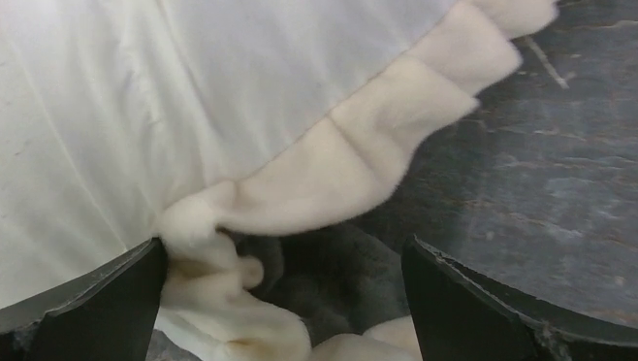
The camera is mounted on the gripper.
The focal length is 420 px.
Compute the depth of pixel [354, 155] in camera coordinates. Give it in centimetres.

about 16.4 cm

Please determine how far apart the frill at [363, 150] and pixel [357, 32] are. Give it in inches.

about 1.9 in

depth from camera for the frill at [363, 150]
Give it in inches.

about 6.6 in

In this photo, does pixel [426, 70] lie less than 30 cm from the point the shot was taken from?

yep

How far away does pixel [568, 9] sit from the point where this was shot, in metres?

about 0.299 m

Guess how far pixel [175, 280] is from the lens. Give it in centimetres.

about 14.6 cm

